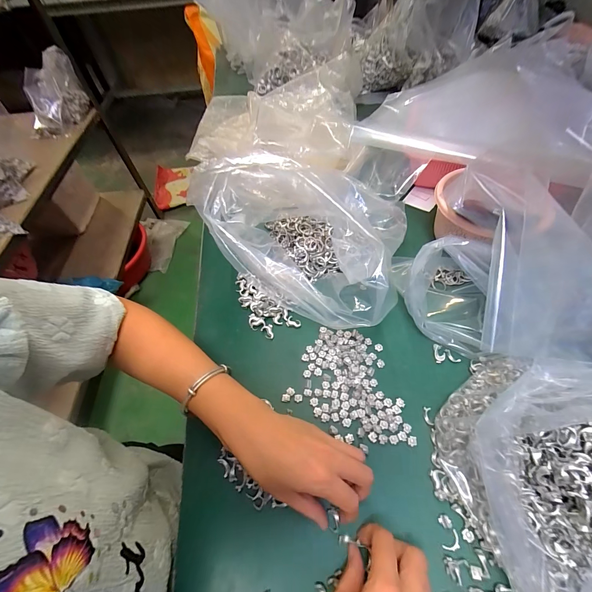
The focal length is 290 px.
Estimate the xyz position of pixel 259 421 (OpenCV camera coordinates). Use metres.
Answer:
(-0.033, 0.115, 0.261)

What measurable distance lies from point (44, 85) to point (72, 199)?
39.6 centimetres

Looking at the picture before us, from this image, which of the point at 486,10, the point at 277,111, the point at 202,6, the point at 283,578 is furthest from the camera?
the point at 202,6

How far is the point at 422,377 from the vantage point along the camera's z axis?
343 millimetres

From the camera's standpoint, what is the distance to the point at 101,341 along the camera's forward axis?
0.271 metres

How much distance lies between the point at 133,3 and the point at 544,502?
195.1 centimetres

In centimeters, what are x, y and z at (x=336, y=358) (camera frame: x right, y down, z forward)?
(5.0, 7.8, 35.5)

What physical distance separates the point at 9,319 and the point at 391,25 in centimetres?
88.0

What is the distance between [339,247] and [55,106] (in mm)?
1305

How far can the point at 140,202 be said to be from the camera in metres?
1.381

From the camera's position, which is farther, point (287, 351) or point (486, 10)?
point (486, 10)

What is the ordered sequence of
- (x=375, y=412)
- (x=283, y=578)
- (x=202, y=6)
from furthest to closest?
1. (x=202, y=6)
2. (x=375, y=412)
3. (x=283, y=578)

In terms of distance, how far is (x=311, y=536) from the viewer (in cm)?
26.4

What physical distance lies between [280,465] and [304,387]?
10.7 centimetres

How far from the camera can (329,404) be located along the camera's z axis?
327 millimetres

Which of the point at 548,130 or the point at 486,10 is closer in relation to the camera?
the point at 548,130

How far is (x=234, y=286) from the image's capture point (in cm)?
43.1

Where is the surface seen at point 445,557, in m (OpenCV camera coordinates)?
(0.131, 0.230, 0.251)

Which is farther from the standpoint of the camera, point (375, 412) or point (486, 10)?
point (486, 10)

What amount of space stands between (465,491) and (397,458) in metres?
0.064

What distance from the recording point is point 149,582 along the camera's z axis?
215 millimetres

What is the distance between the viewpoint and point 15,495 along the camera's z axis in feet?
0.487

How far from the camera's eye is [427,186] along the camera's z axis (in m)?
0.519
